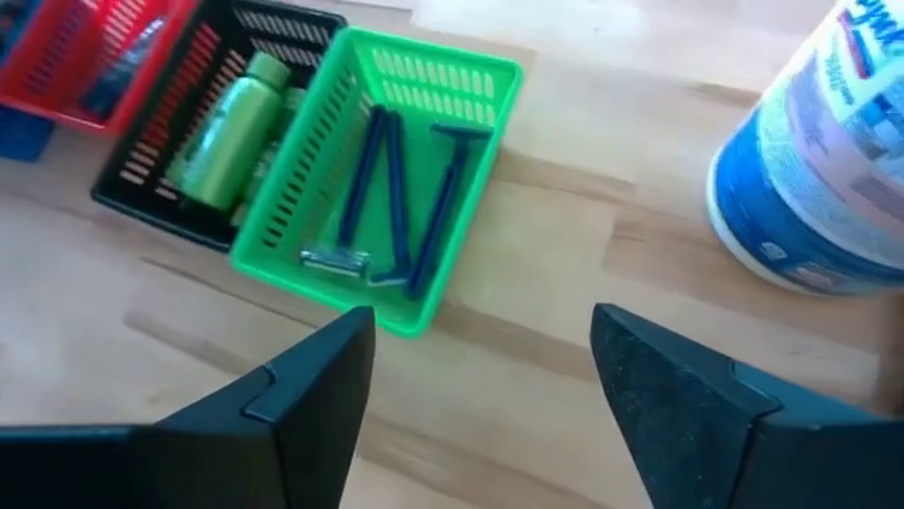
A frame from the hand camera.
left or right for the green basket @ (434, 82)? left
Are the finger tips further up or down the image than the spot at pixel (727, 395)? up
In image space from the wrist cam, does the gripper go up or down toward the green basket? up
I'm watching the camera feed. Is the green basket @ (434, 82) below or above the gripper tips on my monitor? above
